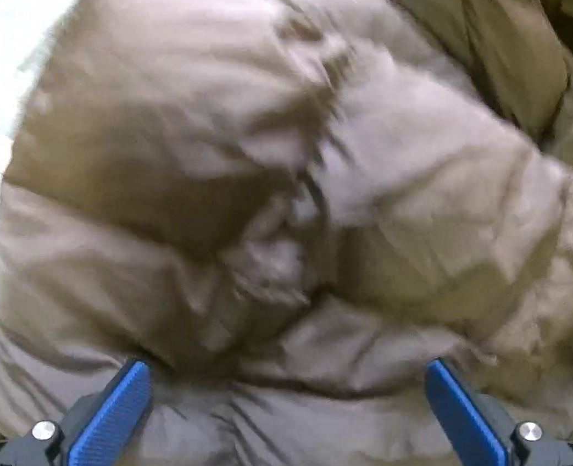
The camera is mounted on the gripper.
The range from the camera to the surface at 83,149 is 11.5 cm.
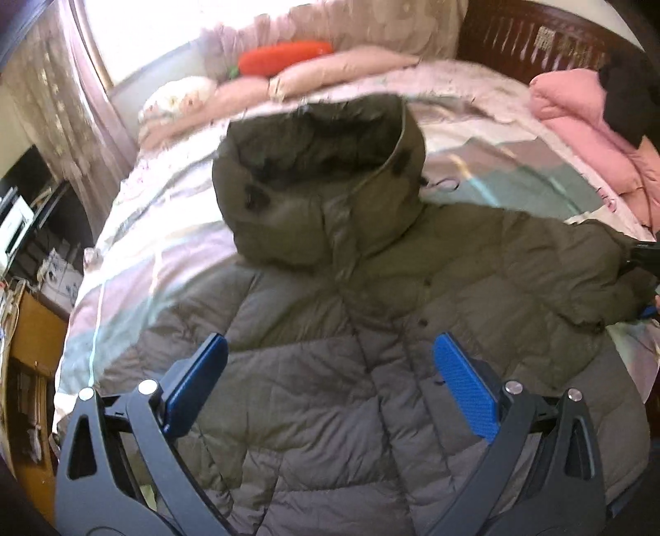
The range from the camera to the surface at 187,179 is 55.2 cm.
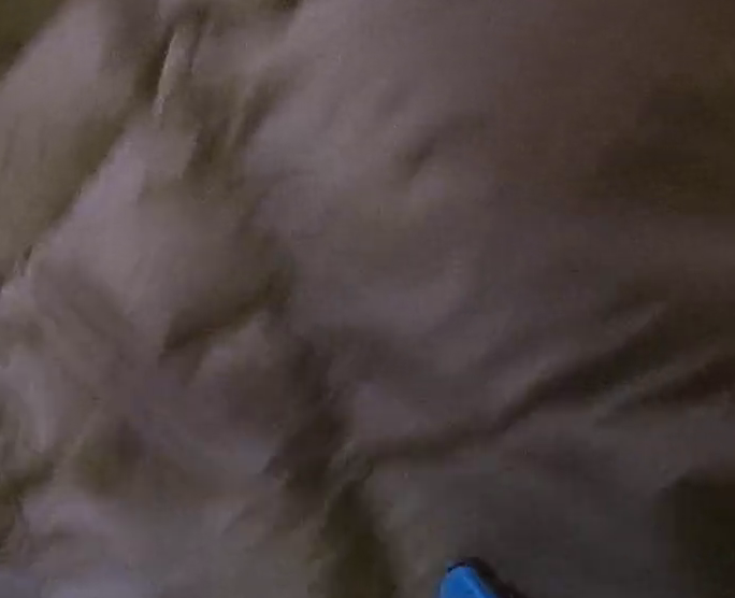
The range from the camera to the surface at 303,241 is 15.4 cm.
